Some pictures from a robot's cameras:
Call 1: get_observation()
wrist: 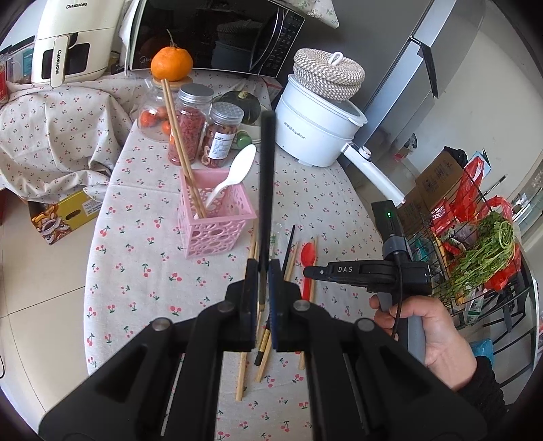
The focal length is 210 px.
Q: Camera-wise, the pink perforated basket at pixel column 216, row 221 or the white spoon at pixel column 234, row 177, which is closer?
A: the pink perforated basket
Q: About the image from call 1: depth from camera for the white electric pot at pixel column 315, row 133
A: 440 mm
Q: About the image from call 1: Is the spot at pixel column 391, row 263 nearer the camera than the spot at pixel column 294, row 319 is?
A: no
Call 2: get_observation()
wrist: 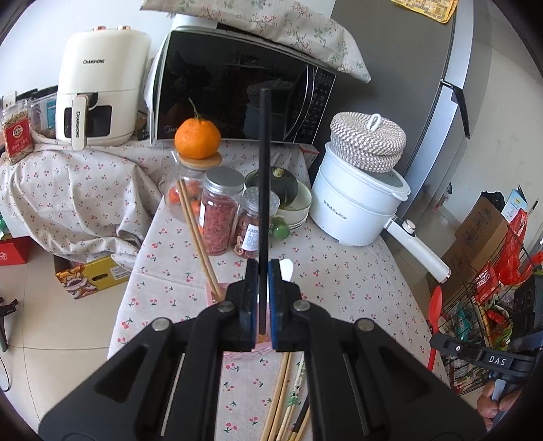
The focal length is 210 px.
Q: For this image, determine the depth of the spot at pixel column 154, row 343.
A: 51 mm
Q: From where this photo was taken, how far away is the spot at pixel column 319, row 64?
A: 425 mm
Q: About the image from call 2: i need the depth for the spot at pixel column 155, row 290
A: 266 mm
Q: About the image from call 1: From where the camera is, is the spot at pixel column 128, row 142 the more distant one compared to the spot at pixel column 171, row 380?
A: yes
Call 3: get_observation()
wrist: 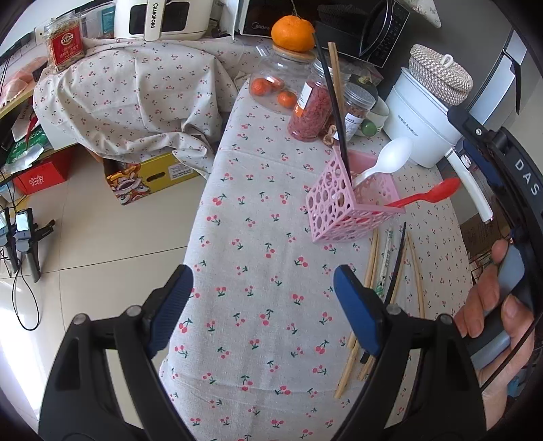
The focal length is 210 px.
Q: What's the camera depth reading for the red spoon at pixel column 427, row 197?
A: 159 mm
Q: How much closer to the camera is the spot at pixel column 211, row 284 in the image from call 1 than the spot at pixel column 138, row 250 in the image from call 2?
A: 218 mm
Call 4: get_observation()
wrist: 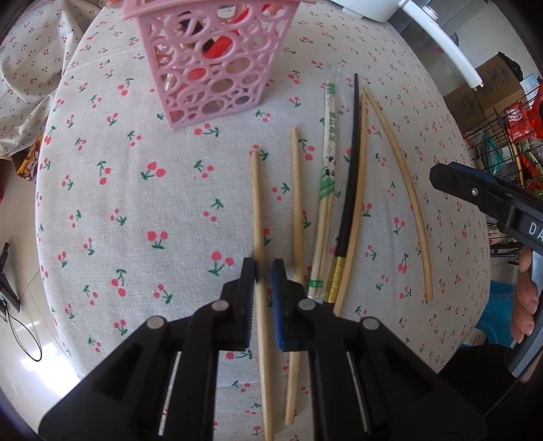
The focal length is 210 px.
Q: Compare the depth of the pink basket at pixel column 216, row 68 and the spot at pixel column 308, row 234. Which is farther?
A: the spot at pixel column 308, row 234
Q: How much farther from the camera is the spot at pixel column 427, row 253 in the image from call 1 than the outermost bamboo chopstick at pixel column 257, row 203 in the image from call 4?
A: 284 mm
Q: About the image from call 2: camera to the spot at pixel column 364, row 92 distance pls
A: 560 mm
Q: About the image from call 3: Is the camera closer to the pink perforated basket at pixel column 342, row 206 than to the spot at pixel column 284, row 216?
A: yes
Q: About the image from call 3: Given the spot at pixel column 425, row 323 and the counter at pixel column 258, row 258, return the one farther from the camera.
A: the counter at pixel column 258, row 258
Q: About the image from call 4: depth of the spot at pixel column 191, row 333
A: 61 mm
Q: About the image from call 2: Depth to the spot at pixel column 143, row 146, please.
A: 414 mm
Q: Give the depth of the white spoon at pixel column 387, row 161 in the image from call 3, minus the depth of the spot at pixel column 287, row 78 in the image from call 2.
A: -225 mm
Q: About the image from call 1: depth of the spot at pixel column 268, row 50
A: 464 mm
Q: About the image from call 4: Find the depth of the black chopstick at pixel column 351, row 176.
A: 149 mm
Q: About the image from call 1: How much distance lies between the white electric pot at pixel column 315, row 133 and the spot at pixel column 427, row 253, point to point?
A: 426 mm
